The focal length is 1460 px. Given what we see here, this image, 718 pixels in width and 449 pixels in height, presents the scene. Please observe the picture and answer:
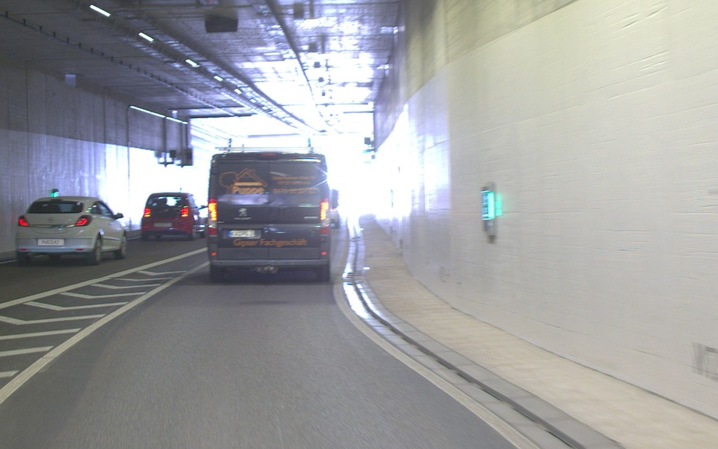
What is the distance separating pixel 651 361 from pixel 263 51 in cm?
2769

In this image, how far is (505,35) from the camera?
49.8 ft

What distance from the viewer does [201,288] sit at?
2273 centimetres

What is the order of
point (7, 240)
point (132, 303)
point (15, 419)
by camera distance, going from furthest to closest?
point (7, 240) → point (132, 303) → point (15, 419)

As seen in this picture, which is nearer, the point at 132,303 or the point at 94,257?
the point at 132,303

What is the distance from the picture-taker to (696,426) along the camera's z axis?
9.09 m

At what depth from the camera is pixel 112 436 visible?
9.04 meters

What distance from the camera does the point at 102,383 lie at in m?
11.6

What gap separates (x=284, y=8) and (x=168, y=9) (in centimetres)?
225

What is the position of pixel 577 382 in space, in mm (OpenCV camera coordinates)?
(1694, 1213, 11328)

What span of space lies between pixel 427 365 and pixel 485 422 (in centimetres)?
328

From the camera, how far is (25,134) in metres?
36.6

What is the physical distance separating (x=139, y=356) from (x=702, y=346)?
5738mm

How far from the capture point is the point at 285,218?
2312 centimetres

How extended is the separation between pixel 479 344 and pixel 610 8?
4.03m

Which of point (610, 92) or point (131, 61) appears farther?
point (131, 61)

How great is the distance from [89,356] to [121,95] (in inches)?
1421

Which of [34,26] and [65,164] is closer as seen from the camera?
[34,26]

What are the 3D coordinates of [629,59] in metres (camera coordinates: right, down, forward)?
(2.04, -1.24, 10.98)

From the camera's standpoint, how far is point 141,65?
40.6 meters

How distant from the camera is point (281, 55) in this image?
3886 cm

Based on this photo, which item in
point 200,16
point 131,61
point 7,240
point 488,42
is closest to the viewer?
point 488,42

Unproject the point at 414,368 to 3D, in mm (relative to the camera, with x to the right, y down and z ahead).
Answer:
(479, 1221, 12483)
